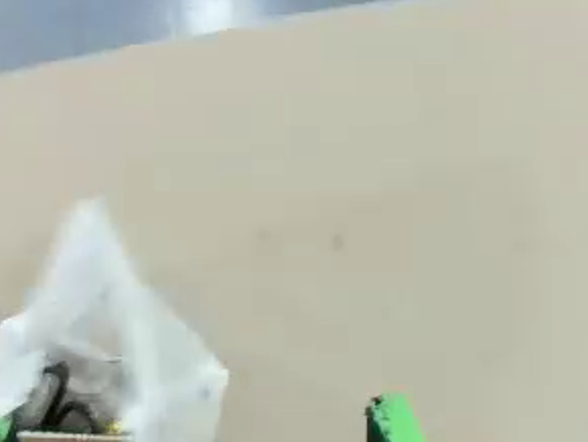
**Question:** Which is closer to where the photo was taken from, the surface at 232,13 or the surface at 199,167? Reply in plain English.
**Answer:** Closer: the surface at 199,167

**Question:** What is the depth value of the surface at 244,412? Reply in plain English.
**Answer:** Estimated at 55.0 cm.

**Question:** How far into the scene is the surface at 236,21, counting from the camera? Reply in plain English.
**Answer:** Estimated at 153.6 cm.

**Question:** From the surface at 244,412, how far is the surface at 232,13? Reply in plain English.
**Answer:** Close to 115.8 cm.

